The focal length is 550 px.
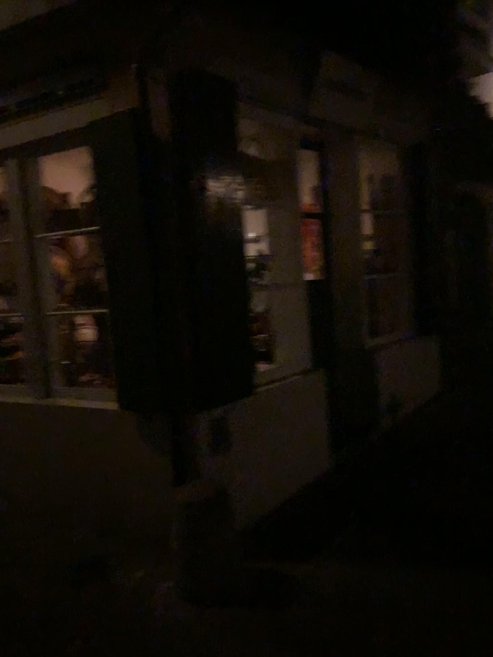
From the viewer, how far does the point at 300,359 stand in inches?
163

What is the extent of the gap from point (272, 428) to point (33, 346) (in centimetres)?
164

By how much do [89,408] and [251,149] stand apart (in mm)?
2076

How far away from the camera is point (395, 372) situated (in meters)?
4.58

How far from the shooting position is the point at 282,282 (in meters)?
4.09

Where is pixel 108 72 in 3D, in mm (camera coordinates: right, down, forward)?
(-721, -1309, 2875)

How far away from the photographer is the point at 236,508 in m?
3.11

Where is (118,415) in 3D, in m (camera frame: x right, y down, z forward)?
(-0.74, 0.55, 3.17)

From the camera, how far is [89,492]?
315 centimetres

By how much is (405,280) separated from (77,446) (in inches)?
122

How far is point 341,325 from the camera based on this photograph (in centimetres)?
452

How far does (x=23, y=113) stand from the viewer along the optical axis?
3.11 metres

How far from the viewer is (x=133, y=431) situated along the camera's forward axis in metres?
3.12

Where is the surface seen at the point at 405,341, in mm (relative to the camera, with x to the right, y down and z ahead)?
(1390, 174, 4754)

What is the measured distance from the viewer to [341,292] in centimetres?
451
